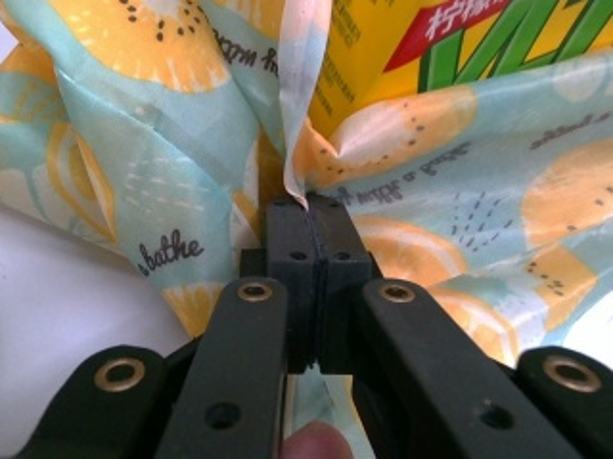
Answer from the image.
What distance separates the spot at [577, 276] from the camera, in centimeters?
About 13.3 centimeters.
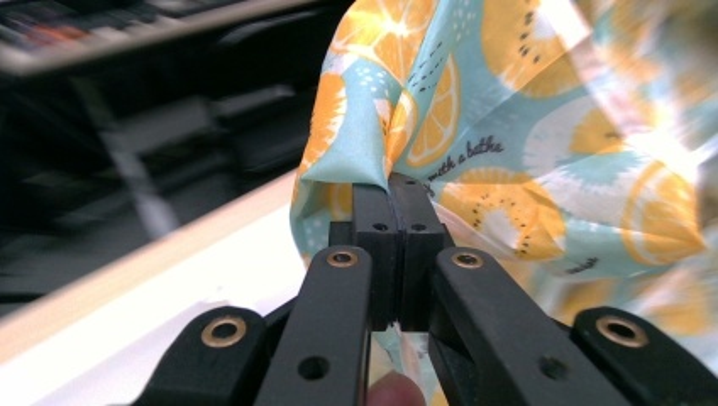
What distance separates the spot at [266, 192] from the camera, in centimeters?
About 52.6 centimeters.
